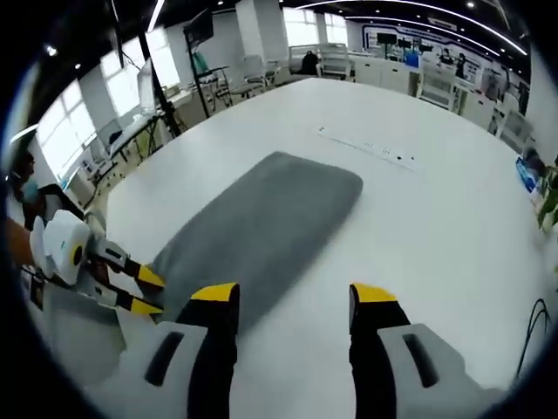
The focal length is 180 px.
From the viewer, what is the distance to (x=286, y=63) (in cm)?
269.4

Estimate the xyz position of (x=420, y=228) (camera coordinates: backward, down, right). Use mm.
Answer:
(-214, 35, 190)

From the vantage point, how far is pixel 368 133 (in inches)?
15.68

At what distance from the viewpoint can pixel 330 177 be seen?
28.8 centimetres

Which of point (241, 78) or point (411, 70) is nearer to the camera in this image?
point (411, 70)

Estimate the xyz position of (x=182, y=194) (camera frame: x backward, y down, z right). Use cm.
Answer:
(-34.3, -2.1, -22.3)

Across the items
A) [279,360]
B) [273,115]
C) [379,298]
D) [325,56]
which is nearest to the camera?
[379,298]

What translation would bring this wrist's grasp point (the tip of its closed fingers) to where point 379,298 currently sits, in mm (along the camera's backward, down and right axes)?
(46, -4, 38)

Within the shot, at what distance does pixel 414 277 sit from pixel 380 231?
3.11 inches

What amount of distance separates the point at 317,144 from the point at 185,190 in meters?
0.304

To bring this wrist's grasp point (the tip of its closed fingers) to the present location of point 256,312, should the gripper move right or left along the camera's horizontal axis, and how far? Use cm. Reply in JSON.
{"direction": "left", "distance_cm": 4.7}

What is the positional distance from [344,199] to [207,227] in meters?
0.215

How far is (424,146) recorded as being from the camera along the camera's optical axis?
34.4 centimetres

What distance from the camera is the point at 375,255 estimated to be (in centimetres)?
20.5

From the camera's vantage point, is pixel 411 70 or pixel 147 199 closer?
pixel 147 199

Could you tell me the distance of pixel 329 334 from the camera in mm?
153

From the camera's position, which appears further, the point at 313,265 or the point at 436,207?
the point at 436,207

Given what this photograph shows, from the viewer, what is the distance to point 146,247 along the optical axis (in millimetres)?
261

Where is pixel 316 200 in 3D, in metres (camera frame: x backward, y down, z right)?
(-0.270, -0.006, 0.042)

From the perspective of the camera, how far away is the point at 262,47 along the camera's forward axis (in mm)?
3088

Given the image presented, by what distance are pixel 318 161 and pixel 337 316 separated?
267mm

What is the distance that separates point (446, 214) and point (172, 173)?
1.984ft

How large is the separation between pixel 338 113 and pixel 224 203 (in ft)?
1.401

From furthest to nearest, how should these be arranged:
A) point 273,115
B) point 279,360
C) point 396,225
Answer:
1. point 273,115
2. point 396,225
3. point 279,360

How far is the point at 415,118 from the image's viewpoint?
45.1cm

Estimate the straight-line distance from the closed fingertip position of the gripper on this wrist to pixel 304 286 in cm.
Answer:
7.8

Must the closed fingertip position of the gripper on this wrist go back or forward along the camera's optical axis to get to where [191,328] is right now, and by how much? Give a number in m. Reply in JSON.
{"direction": "back", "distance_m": 0.076}
